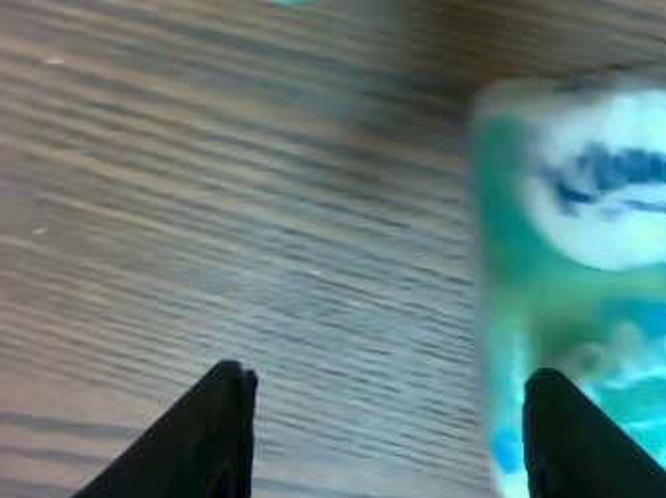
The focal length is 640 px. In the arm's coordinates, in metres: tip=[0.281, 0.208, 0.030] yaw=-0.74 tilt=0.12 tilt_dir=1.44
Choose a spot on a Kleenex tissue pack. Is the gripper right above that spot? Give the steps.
Kleenex tissue pack: at (651, 168)
Where the gripper would land: (419, 277)
Error right in the image ~ 0.034 m
Error up in the image ~ 0.034 m
Image right, in the arm's axes = (cos(yaw), sin(yaw)) = (cos(-0.74), sin(-0.74)) = (0.738, -0.674)
Image up, in the arm's axes = (-sin(yaw), cos(yaw)) = (0.674, 0.738)
Move = error right * image right + error up * image up = 0.034 * (0.738, -0.674) + 0.034 * (0.674, 0.738) = (0.048, 0.002) m
Target = tip + move = (0.281, 0.208) + (0.048, 0.002) = (0.329, 0.210) m
Length of the move = sqrt(0.048**2 + 0.002**2) = 0.048 m
Lined up (within 0.02 m)? 0.048 >= 0.02, so no
